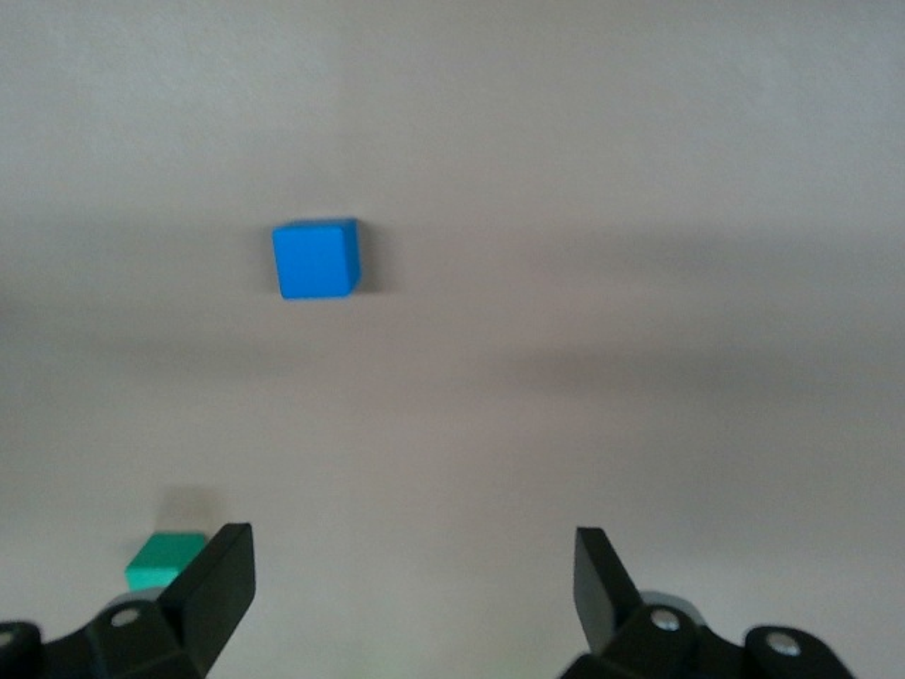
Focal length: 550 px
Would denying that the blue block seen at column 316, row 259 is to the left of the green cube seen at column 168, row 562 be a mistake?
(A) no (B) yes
(A) no
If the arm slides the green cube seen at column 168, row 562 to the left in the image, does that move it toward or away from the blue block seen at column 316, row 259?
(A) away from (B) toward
(A) away from
